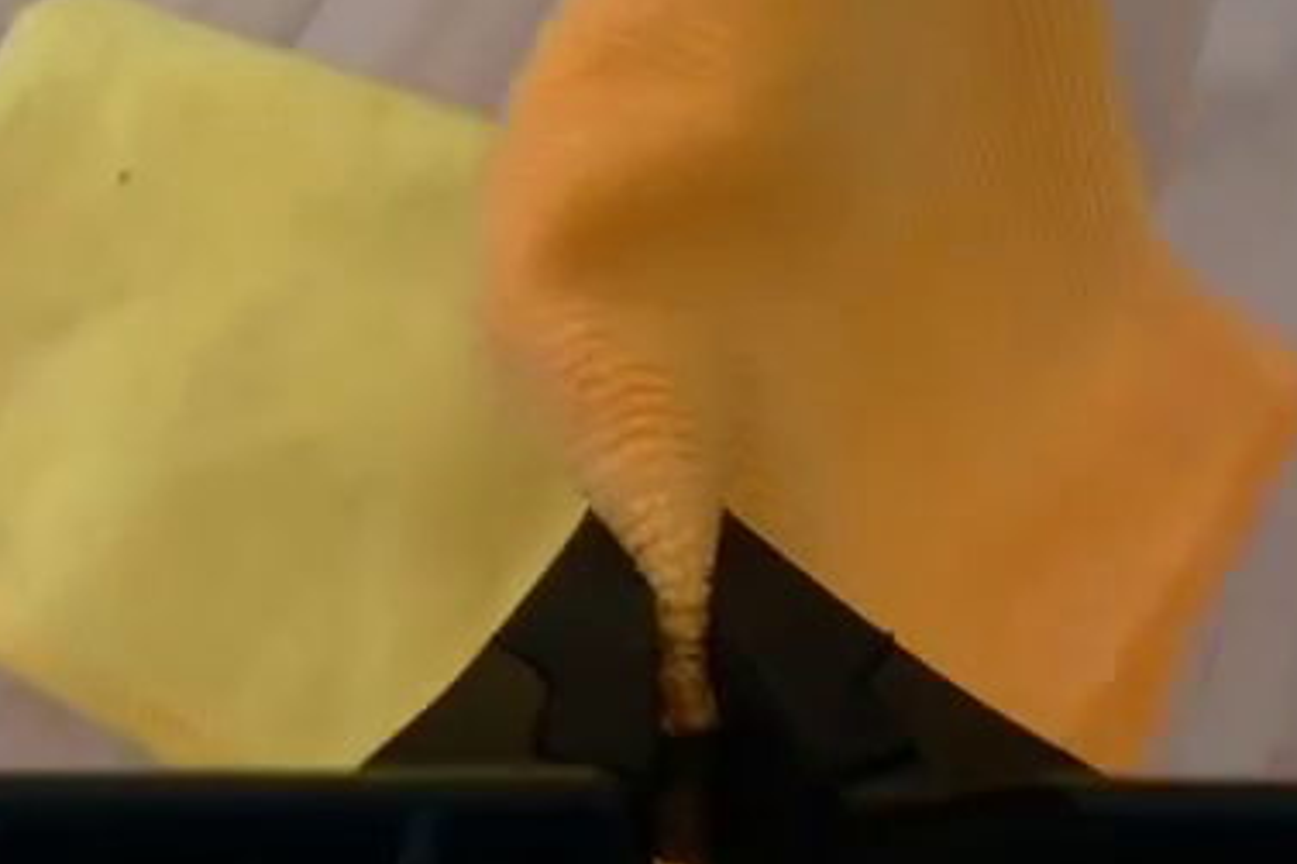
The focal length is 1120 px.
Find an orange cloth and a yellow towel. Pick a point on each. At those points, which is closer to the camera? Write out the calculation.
Orange cloth: pixel (858, 328), depth ≈ 13.2 cm
Yellow towel: pixel (118, 432), depth ≈ 23.0 cm
Compare the depths: 13.2 < 23.0
Closer: orange cloth
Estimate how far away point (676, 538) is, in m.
0.092
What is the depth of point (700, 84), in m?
0.112
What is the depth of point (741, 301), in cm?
11.7
